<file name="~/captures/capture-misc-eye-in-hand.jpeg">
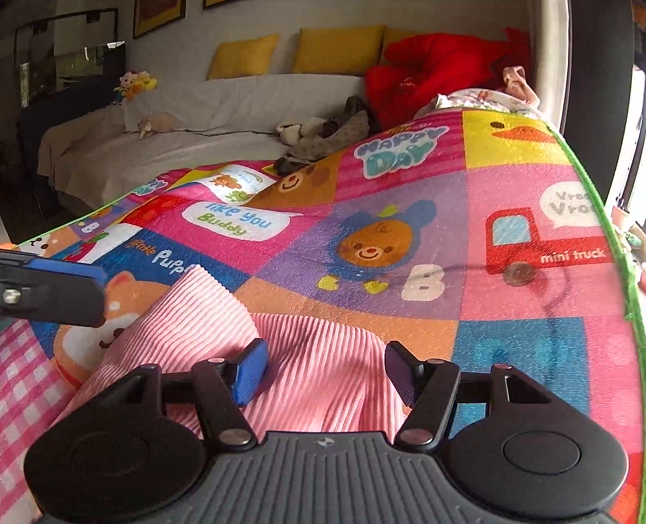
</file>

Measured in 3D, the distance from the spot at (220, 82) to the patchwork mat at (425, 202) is 1.405m.
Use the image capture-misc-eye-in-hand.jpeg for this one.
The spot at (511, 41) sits 0.589m from the camera.
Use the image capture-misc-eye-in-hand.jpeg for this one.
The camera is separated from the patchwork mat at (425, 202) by 0.325m.
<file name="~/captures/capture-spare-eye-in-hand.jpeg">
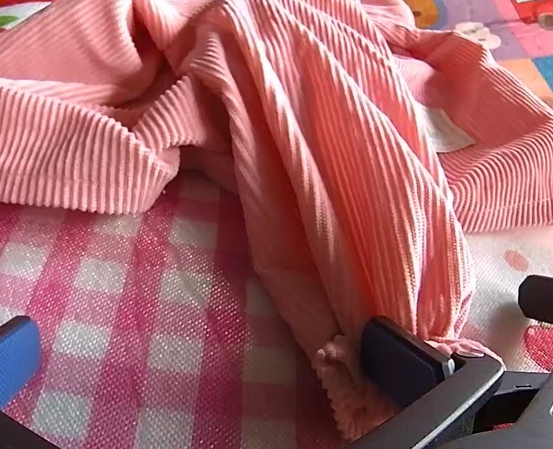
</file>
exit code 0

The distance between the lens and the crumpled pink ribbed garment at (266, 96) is 0.197m.
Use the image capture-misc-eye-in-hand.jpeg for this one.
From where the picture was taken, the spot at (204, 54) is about 1.413m away.
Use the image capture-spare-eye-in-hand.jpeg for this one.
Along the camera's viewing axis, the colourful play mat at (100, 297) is 0.163m out.
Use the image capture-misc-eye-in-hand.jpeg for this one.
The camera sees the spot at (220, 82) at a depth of 1.277m.
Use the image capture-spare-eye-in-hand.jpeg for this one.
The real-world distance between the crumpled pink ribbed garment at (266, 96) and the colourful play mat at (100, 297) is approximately 0.101m.
